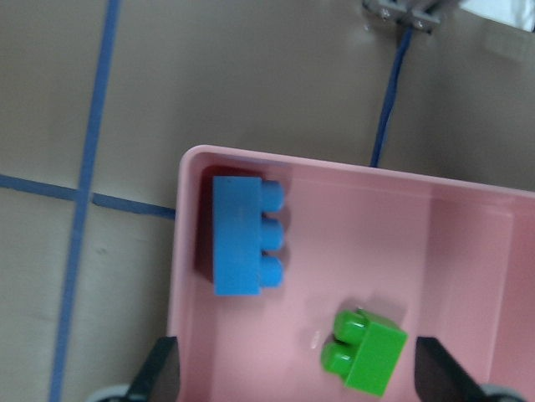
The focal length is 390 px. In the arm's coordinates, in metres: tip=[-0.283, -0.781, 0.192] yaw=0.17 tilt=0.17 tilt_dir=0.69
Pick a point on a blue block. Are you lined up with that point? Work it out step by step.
Blue block: pixel (244, 234)
Spot straight below the gripper: (259, 268)
Gap right in the picture ≈ -0.011 m
Gap up in the picture ≈ 0.028 m
Picture right, in the arm's axes = (cos(yaw), sin(yaw)) = (cos(0.17), sin(0.17)) = (0.986, 0.169)
Picture up, in the arm's axes = (-sin(yaw), cos(yaw)) = (-0.169, 0.986)
Move = gap right × picture right + gap up × picture up = -0.011 × (0.986, 0.169) + 0.028 × (-0.169, 0.986) = (-0.016, 0.026) m
Goal = tip + move = (-0.283, -0.781) + (-0.016, 0.026) = (-0.299, -0.755) m
Distance to move = √((-0.016)² + 0.026²) = 0.031 m
Lined up (within 0.02 m)? 0.031 ≥ 0.02, so no
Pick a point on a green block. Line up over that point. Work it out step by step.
Green block: pixel (364, 352)
Spot straight below the gripper: (259, 268)
Gap right in the picture ≈ 0.088 m
Gap up in the picture ≈ -0.076 m
Picture right, in the arm's axes = (cos(yaw), sin(yaw)) = (cos(0.17), sin(0.17)) = (0.986, 0.169)
Picture up, in the arm's axes = (-sin(yaw), cos(yaw)) = (-0.169, 0.986)
Move = gap right × picture right + gap up × picture up = 0.088 × (0.986, 0.169) + (-0.076) × (-0.169, 0.986) = (0.100, -0.060) m
Goal = tip + move = (-0.283, -0.781) + (0.100, -0.060) = (-0.183, -0.841) m
Distance to move = √(0.100² + (-0.060)²) = 0.117 m
Lined up already (within 0.02 m)? 0.117 ≥ 0.02, so no
